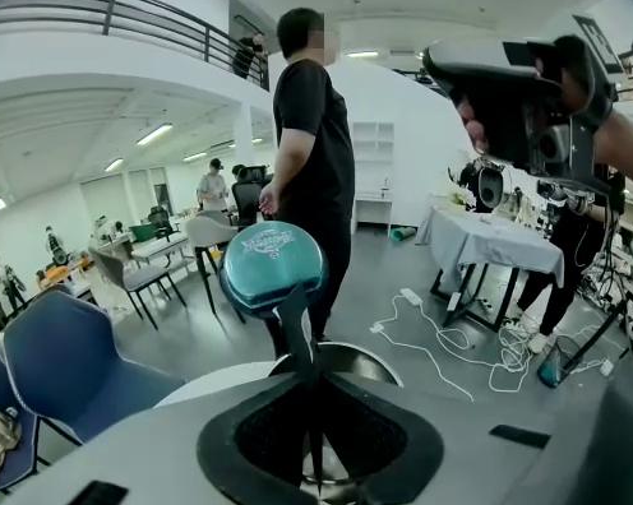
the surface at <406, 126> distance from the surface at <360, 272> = 2.82 m
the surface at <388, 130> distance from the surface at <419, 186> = 1.14 m
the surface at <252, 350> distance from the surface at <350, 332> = 0.73 m
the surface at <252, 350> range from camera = 1.21 m
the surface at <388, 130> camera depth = 3.12 m
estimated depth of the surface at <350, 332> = 1.33 m
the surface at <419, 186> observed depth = 3.27 m
